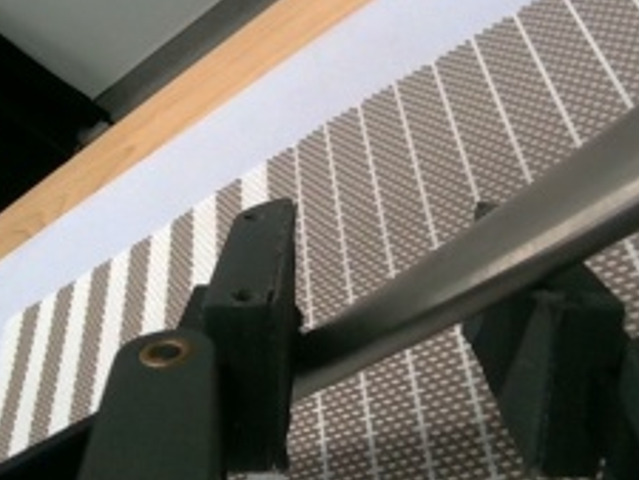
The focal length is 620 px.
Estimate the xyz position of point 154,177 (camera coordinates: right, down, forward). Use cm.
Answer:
(-6.8, -2.6, 25.5)

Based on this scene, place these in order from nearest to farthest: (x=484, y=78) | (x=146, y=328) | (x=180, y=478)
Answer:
1. (x=180, y=478)
2. (x=484, y=78)
3. (x=146, y=328)

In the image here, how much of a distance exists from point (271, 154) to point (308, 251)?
4.8 cm

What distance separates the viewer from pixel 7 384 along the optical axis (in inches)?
10.00

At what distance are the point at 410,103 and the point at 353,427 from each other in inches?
3.69

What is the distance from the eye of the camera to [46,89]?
180.8 cm

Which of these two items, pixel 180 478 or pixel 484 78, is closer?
pixel 180 478

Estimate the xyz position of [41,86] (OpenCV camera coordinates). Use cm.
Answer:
(-81.5, -45.1, 179.9)

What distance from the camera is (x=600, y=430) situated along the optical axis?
0.249 ft

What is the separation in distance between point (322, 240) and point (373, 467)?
0.218 feet

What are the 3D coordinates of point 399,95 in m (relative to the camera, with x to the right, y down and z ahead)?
(0.024, -0.044, 0.187)

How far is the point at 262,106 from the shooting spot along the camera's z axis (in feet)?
0.751

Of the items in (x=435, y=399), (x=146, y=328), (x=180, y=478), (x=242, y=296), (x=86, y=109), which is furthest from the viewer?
(x=86, y=109)

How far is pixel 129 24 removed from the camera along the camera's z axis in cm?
177.6

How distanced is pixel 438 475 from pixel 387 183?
0.261ft

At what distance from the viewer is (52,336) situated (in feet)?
0.819

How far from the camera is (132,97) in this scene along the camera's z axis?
6.309ft

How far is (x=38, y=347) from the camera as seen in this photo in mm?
252

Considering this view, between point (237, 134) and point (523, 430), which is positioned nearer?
point (523, 430)

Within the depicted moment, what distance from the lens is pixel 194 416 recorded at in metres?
0.063

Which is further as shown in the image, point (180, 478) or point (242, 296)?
point (242, 296)

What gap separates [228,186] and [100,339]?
2.87 inches

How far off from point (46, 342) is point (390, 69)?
0.566ft
